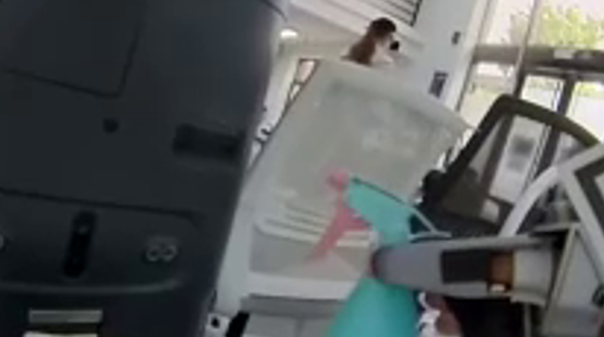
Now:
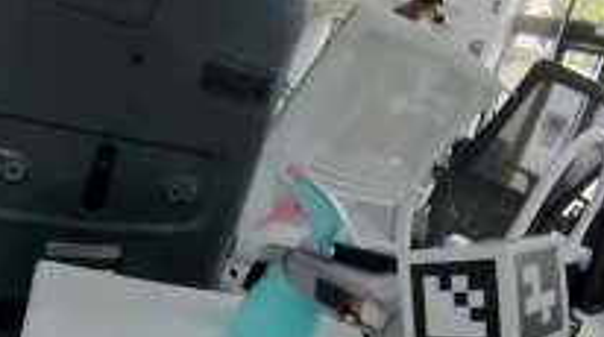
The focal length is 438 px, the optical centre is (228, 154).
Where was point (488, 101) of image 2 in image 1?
[454, 138]
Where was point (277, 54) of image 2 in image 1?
[247, 114]
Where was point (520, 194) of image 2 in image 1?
[492, 223]
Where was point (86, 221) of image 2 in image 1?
[67, 286]
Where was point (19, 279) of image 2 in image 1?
out of view
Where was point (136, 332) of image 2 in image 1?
out of view
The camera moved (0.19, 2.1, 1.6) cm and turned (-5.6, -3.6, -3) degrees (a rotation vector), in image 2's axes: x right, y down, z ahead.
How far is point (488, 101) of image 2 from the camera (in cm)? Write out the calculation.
Match in image 1: (454, 138)
Lens distortion: too large to triangulate
Depth ≈ 87.1 cm
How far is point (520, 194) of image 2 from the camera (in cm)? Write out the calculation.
Match in image 1: (492, 223)
Lens distortion: too large to triangulate
Depth ≈ 99.6 cm
